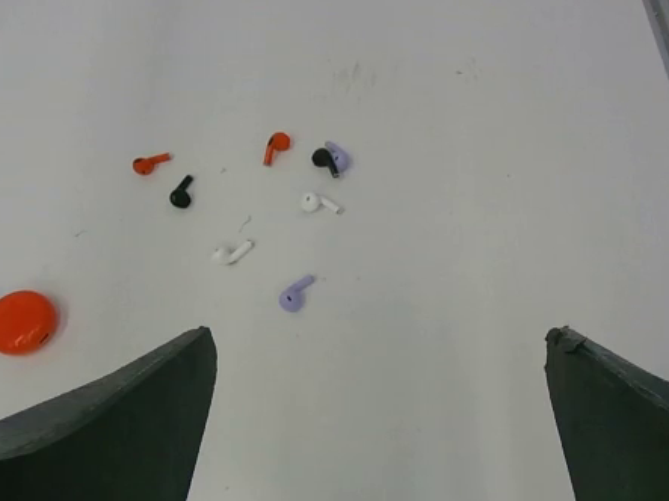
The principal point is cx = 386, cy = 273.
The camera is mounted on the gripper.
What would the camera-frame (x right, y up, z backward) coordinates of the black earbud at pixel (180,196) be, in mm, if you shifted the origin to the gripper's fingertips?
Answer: (-165, 79, -327)
